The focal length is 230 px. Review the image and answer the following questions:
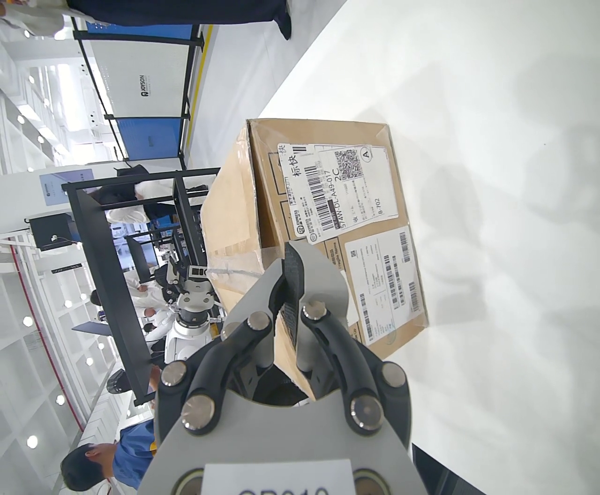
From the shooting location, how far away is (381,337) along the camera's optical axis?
22.3 centimetres

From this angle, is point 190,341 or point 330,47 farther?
point 190,341

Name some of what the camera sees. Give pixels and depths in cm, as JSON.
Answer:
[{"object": "box", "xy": [327, 210], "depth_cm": 19.6}]

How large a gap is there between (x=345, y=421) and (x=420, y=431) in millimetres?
361

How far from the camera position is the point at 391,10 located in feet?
0.665

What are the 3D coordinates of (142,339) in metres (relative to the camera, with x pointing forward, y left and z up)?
(0.948, 0.651, -0.405)

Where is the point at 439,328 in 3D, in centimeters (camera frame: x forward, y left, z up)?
(24.4, -16.1, -9.3)

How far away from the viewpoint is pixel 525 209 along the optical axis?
6.30 inches

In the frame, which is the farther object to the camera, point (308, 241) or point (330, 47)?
point (330, 47)

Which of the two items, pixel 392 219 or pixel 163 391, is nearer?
pixel 163 391

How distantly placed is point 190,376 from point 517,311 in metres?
0.248

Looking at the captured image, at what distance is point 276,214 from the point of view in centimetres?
17.2

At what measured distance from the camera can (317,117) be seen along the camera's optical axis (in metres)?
0.332

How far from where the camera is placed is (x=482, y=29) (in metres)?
0.149

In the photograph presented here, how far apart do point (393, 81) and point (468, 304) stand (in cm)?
23.9

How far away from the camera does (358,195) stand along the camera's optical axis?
8.42 inches

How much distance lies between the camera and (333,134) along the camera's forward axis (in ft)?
0.665

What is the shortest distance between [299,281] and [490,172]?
191 mm
